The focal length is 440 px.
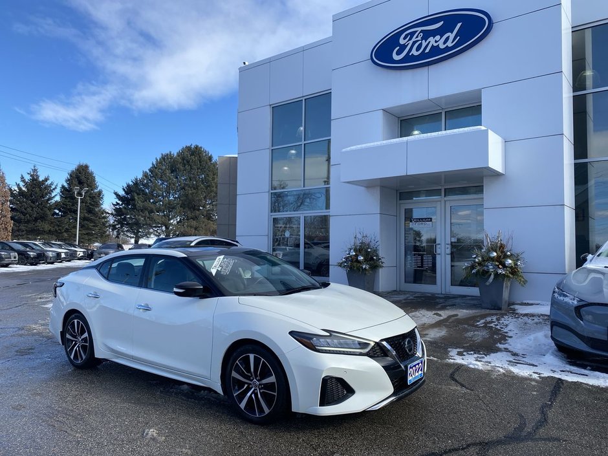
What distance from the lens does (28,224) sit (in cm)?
4728

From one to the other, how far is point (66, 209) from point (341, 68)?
48412 millimetres

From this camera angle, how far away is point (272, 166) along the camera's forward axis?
46.4 ft

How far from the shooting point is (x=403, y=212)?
37.6 ft

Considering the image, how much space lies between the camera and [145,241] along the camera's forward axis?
182 ft

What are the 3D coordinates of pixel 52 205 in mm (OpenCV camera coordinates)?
(-27913, -2515, 48812)

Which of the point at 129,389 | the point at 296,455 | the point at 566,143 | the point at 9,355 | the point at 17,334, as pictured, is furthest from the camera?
the point at 566,143

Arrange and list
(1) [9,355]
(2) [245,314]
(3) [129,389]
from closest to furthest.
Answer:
(2) [245,314]
(3) [129,389]
(1) [9,355]

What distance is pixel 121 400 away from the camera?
13.5 feet

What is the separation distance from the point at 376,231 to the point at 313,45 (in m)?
6.32

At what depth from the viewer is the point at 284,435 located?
3340mm

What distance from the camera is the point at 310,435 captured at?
3334 millimetres

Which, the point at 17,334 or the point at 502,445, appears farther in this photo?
the point at 17,334

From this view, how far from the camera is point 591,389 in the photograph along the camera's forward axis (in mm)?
4301

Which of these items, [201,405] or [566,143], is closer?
[201,405]

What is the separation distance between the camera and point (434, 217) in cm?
1081

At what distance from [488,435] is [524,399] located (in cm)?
97

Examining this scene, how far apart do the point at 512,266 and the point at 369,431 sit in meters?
5.86

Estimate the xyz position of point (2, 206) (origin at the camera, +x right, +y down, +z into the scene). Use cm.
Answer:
(-2411, -176, 3519)

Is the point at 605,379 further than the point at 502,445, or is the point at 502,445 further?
the point at 605,379

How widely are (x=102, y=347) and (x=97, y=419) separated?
117 cm

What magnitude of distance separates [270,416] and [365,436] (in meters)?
0.74

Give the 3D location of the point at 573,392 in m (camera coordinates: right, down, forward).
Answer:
(2.58, 1.58, 4.21)
